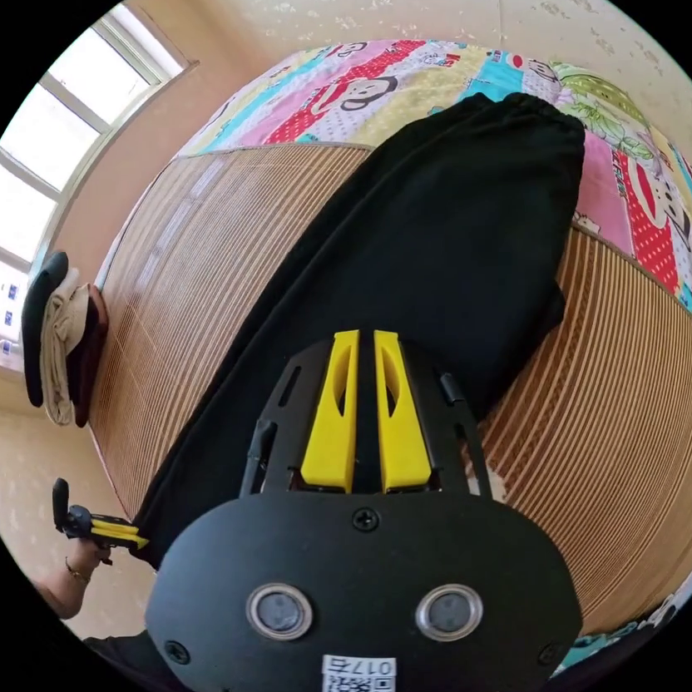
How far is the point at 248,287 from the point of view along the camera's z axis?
26.7cm

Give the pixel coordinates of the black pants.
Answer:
(432,240)

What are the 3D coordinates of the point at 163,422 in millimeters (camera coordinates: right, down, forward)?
(-272, 114, 278)

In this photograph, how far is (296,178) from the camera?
0.287 m

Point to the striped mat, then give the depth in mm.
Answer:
(215, 249), 300 mm

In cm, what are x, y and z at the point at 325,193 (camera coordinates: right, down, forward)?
(-2.8, -19.3, 26.0)

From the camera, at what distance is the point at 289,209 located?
0.902 feet

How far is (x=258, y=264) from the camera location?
0.270 m

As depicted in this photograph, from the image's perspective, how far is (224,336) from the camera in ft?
0.869

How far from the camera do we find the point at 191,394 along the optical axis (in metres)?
0.269

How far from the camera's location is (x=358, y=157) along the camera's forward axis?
0.260m

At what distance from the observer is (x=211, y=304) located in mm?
284
